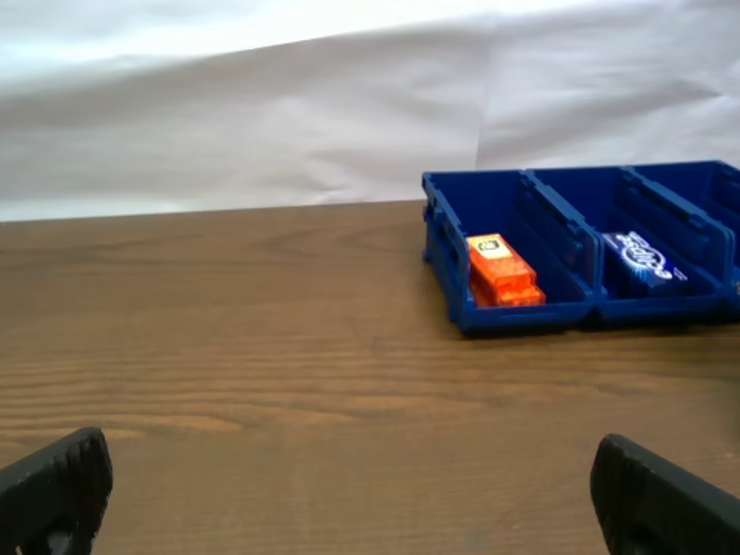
Tell me the distance between the camera and pixel <689, 221>. Round it.

Looking through the camera, pixel <689, 221> is about 0.41 metres away.

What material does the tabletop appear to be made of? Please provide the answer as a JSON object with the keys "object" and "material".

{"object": "tabletop", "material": "wood"}

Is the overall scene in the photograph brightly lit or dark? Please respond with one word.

Bright

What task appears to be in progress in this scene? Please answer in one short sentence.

The gripper appears to be sorting small packaged items into bins, or picking them from the bins.

